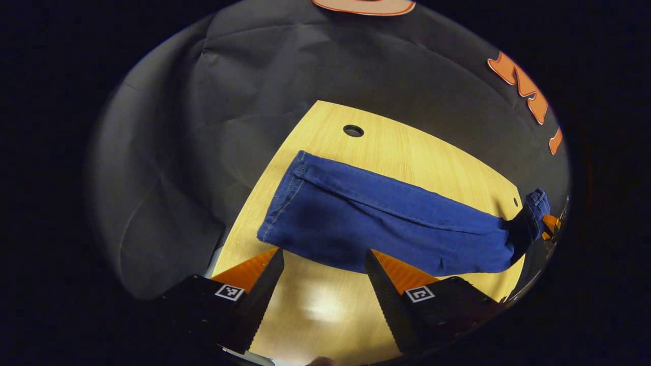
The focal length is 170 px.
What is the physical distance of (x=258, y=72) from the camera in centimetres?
31.4

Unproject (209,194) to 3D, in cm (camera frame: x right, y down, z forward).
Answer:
(-53.1, 4.6, 60.8)

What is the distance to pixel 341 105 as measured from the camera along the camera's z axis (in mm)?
423

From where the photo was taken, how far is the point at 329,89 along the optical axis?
14.61 inches

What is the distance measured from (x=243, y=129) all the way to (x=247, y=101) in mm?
123

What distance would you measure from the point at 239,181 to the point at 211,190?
14.6 centimetres

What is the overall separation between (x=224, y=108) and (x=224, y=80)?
11.6cm

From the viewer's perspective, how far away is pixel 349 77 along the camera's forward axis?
0.324 m

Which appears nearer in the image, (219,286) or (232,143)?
(219,286)

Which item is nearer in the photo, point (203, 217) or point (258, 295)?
point (258, 295)

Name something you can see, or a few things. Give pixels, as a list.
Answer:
- wooden table (417, 152)

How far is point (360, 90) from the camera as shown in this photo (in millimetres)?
360

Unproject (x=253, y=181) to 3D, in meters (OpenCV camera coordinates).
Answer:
(-0.322, -0.025, 0.675)

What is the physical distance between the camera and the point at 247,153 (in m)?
0.576

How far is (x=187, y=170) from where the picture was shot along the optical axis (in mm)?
475

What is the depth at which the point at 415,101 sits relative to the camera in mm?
349

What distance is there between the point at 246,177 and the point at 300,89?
46.6 cm
